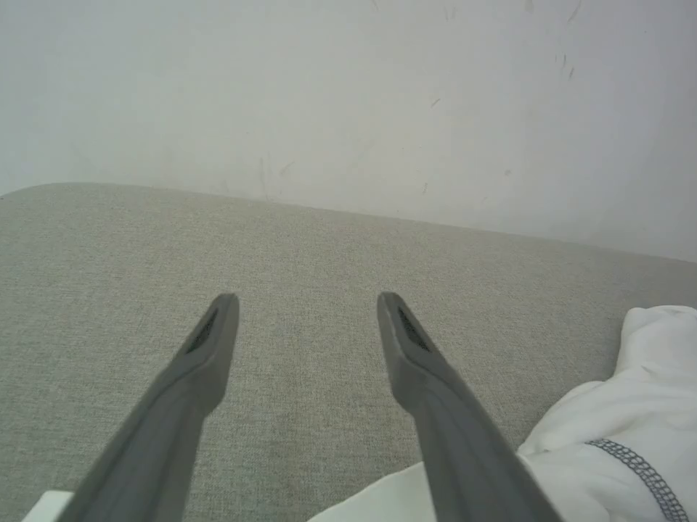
* **pixel (98, 230) vs pixel (682, 88) farther:** Pixel (682, 88)
* **straight-line distance pixel (32, 375) to pixel (120, 257):** 11.4 centimeters
* **pixel (643, 38) depth (from camera):** 48.6 centimeters
* **which nearer pixel (94, 313) vs pixel (120, 257):** Pixel (94, 313)
* **farther target (pixel (621, 47), pixel (32, 375)):** Pixel (621, 47)
* **range pixel (682, 88) to pixel (98, 230):** 78.9 centimeters
